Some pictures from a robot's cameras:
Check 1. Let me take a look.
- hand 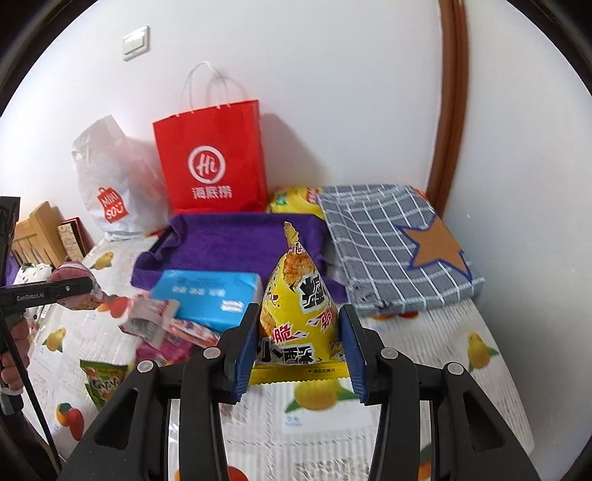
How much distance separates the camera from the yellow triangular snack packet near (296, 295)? 9.4 cm from the camera.
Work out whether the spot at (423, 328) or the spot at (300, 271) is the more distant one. The more distant is the spot at (423, 328).
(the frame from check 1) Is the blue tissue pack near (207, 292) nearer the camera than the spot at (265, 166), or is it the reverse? The blue tissue pack near (207, 292) is the nearer one.
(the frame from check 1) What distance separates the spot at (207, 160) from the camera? Around 41.6 cm.
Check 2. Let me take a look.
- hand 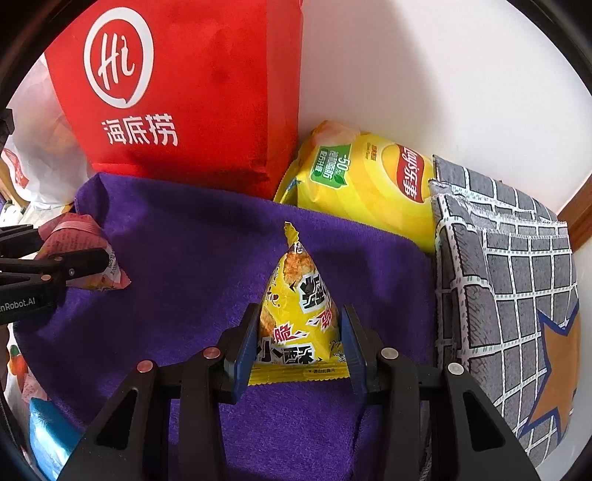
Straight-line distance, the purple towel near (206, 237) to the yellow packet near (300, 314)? Straight line: 11.3 cm.
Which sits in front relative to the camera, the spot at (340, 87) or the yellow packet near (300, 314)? The nearer one is the yellow packet near (300, 314).
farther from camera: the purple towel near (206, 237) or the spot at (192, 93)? That would be the purple towel near (206, 237).
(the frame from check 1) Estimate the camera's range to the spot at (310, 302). The depth is 9.5 cm.
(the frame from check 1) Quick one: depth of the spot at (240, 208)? Depth: 48.8 cm.
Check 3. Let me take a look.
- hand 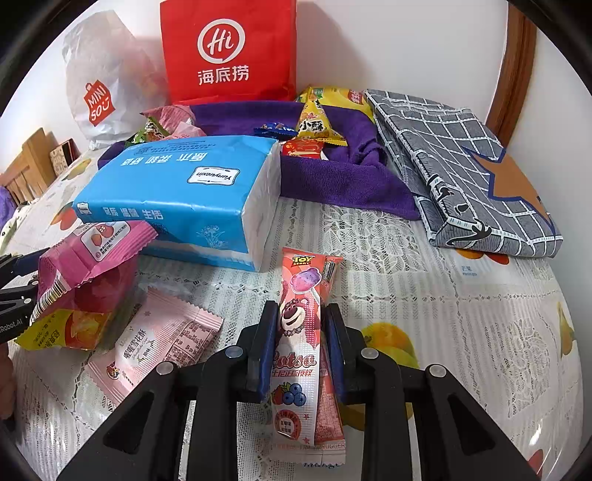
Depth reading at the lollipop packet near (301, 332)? Approximately 9.7 cm.
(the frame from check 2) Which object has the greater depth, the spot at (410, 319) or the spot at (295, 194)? That's the spot at (295, 194).
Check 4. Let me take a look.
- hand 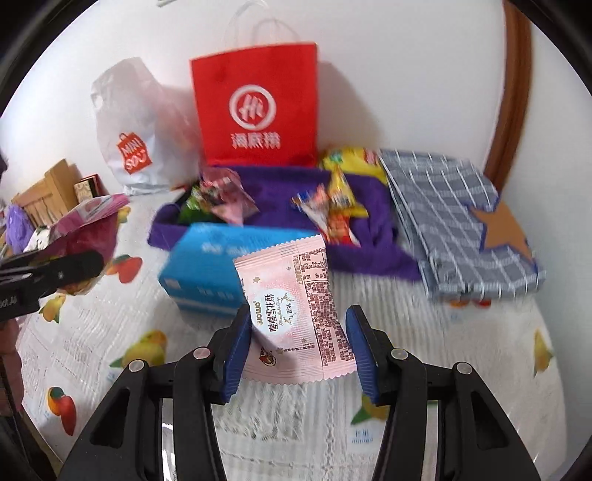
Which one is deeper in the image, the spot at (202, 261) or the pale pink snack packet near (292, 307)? Probably the spot at (202, 261).
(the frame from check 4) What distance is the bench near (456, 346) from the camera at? 18.9 cm, roughly.
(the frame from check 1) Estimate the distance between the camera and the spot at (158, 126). I'd say 35.4 cm.
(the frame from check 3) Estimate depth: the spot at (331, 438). Estimated at 6.8 cm.
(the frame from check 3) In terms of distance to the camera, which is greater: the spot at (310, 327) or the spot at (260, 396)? The spot at (310, 327) is more distant.
